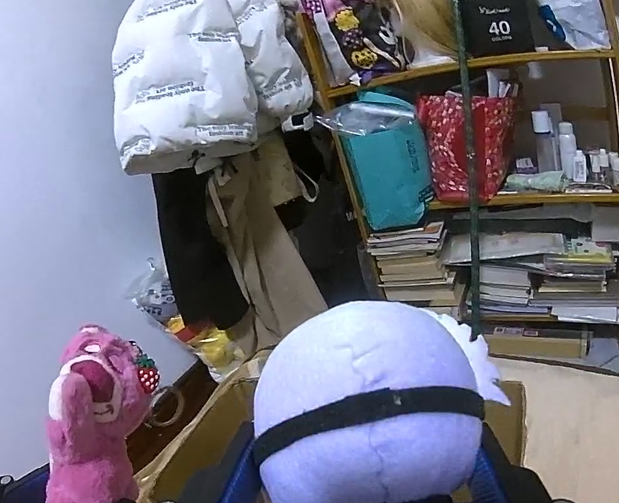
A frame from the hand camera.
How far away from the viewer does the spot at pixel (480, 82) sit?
79.2 centimeters

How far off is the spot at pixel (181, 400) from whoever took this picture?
126.2 centimeters

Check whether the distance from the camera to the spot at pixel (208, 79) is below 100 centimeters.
yes

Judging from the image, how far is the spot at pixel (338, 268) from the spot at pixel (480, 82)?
65.3 centimeters

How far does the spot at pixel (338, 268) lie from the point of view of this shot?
119.8 centimeters

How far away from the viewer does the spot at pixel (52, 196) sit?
98.9 centimeters

